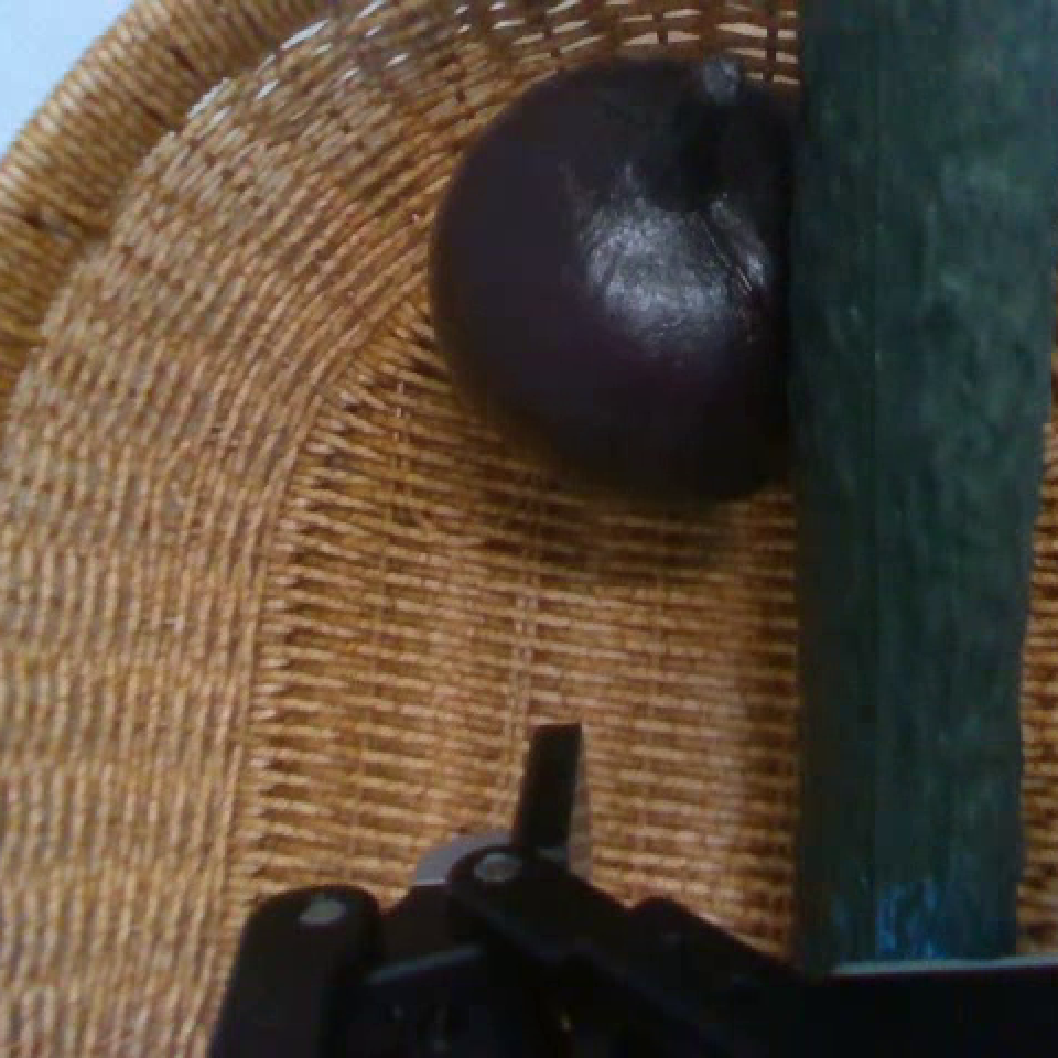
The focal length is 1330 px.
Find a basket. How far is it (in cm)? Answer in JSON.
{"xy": [188, 660], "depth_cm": 26.8}
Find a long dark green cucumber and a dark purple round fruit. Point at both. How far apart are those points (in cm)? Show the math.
Long dark green cucumber: at (913, 441), depth ~ 18.6 cm
Dark purple round fruit: at (618, 265), depth ~ 20.6 cm
Offset across the image ~ 5.0 cm
Depth offset = 20.6 - 18.6 = 2.0 cm
Straight-line distance = sqrt(offset across the image**2 + depth offset**2) = sqrt(5.0**2 + 2.0**2) = 5.4 cm
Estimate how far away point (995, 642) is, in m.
0.192
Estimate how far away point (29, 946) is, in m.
0.243
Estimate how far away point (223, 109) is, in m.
0.252
